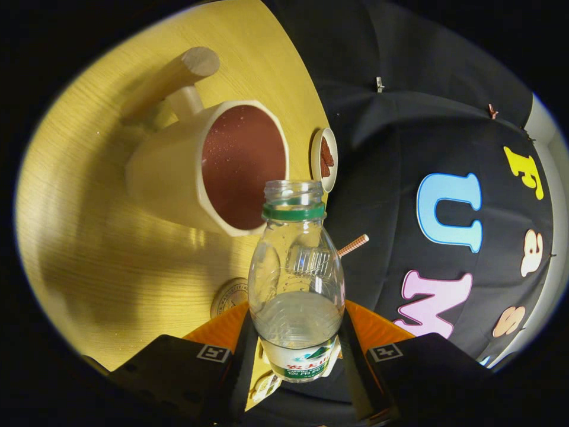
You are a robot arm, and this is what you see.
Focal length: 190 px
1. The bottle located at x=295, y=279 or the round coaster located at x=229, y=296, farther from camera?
the round coaster
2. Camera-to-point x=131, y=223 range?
approximately 124 millimetres
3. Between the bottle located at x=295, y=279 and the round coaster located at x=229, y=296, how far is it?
approximately 180 millimetres
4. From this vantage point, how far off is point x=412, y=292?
approximately 502 millimetres
